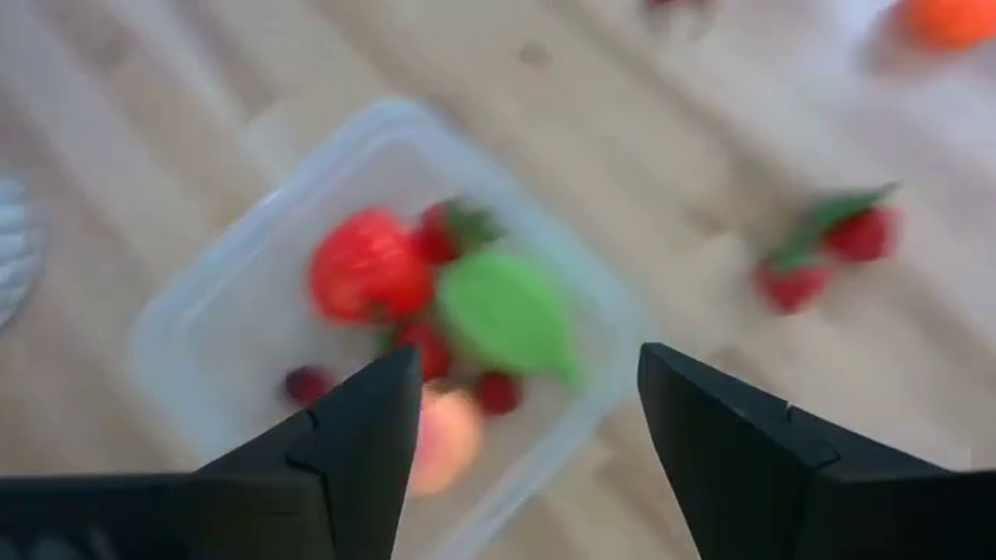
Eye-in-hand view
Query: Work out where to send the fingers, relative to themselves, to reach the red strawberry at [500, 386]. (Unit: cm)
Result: Left by 1 centimetre / down by 8 centimetres / forward by 12 centimetres.
